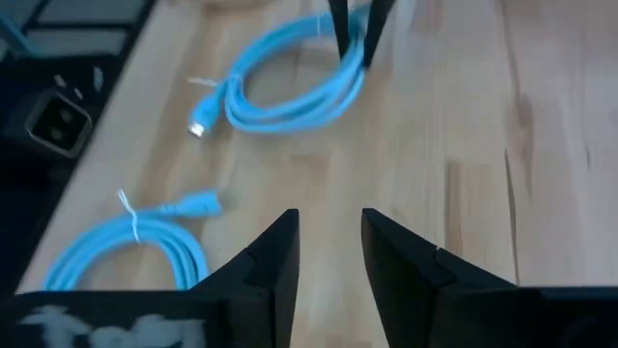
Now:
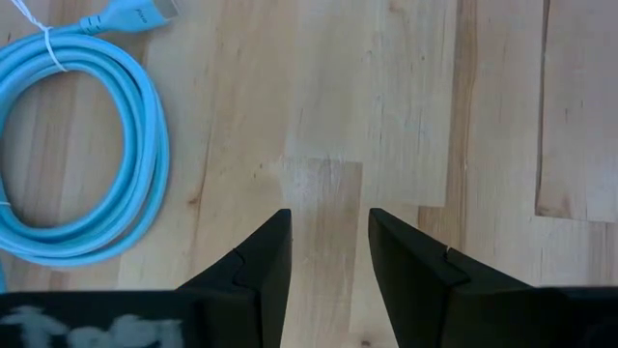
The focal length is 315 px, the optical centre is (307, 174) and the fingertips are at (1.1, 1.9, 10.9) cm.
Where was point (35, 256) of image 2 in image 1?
out of view
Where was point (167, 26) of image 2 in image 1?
[222, 215]
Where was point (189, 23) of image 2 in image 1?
[238, 212]
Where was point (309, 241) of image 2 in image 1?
out of view
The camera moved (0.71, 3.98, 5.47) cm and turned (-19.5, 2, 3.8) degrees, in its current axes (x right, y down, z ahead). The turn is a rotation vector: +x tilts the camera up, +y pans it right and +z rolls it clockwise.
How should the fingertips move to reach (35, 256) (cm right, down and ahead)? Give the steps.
Match in image 1: out of view, so can't triangulate
Depth: about 16.6 cm
Right of the camera: about -14.6 cm
Down from the camera: about 4.4 cm
From the fingertips = (right, down, depth) - fingertips = (-14.6, 4.4, 16.6) - (1.1, 1.9, 10.9) = (-15.7, 2.5, 5.7) cm
Is that point where the fingertips would close? no
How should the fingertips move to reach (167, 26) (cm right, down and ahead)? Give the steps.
Match in image 1: (222, 215)
Lens distortion: small
With the camera's turn undone = (222, 215) rotated by (19.5, -2, -3.8) degrees = (208, 113)
Disparity in y = 113 - 26 = 87 px
Pixels from centre = 113 - 174 = -61 px
Depth = (focal length * move down - pixels from centre * move ahead) / disparity = (315 * 3.98 - (-61) * 5.47) / 87 = (1253.7 - (-333.67)) / 87 = 1587.37 / 87 = 18.2 cm
Right of the camera = (x - centre x) * depth / focal length = (167 - 307) * 18.2 / 315 = -8.1 cm
Down from the camera = (y - centre y) * depth / focal length = (26 - 174) * 18.2 / 315 = -8.6 cm
From the fingertips = (right, down, depth) - fingertips = (-8.1, -8.6, 18.2) - (1.1, 1.9, 10.9) = (-9.2, -10.5, 7.3) cm
Is that point where the fingertips would close? no
